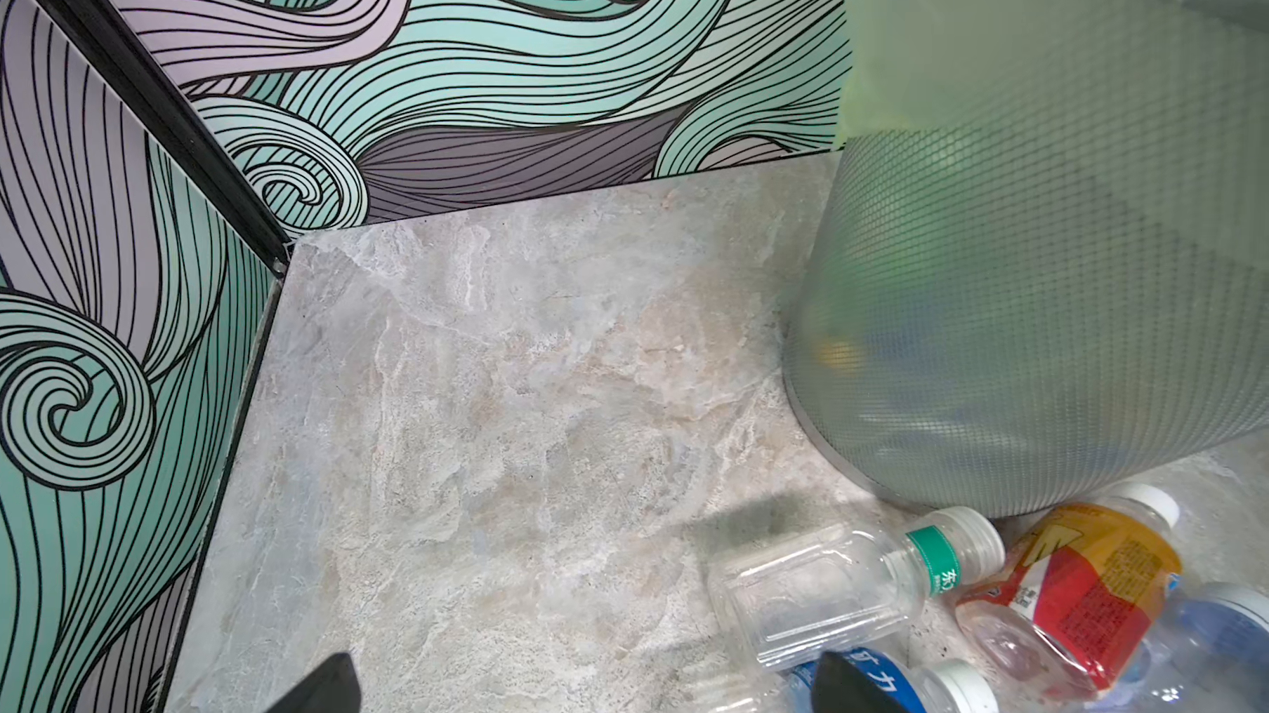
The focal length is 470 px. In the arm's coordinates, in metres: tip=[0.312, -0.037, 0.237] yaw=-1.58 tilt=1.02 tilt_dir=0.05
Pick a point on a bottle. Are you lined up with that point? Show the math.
Bottle: at (1065, 611)
Going straight down, the gripper lands at: (625, 690)
Gap right in the image ≈ 0.225 m
Gap up in the image ≈ 0.030 m
Image right, in the arm's axes = (cos(yaw), sin(yaw)) = (cos(-1.58), sin(-1.58)) = (-0.009, -1.000)
Image up, in the arm's axes = (-sin(yaw), cos(yaw)) = (1.000, -0.009)
Move = gap right · image right + gap up · image up = 0.225 · (-0.009, -1.000) + 0.030 · (1.000, -0.009) = (0.028, -0.225) m
Target = tip + move = (0.312, -0.037) + (0.028, -0.225) = (0.340, -0.262) m
Length of the move = √(0.028² + (-0.225)²) = 0.227 m
Lined up (within 0.02 m)? 0.227 ≥ 0.02, so no
